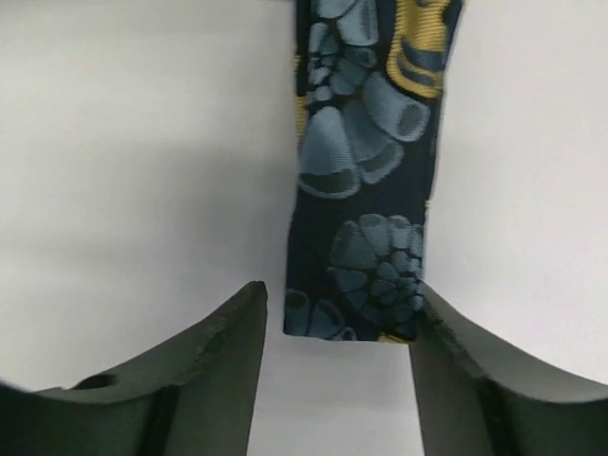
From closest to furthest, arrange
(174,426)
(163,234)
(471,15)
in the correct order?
(174,426)
(471,15)
(163,234)

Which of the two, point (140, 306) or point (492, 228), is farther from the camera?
point (140, 306)

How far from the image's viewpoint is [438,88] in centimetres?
11.6

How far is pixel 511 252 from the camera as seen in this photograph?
134mm

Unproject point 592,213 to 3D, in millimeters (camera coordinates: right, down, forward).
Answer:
(81, -4, 128)

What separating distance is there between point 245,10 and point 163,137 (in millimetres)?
40

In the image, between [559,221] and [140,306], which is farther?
[140,306]

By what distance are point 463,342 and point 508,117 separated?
64 millimetres

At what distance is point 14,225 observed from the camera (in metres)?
0.149

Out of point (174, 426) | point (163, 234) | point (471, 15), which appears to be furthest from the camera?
point (163, 234)

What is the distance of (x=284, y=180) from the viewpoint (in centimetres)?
13.5

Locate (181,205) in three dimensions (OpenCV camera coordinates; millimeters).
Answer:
(-35, -6, 141)

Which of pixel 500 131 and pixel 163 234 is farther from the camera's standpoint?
pixel 163 234

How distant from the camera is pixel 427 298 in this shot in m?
0.123

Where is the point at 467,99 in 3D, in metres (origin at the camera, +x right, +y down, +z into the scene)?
(0.043, -0.034, 0.122)

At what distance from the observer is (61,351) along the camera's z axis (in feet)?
0.531

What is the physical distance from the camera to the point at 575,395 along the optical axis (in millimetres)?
59

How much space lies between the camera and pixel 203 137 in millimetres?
134

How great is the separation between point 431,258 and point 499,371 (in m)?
0.062

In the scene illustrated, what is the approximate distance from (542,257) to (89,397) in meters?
0.121

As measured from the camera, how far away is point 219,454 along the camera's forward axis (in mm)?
92

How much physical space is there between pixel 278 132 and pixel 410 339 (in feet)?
0.216

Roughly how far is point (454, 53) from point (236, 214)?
0.073 metres
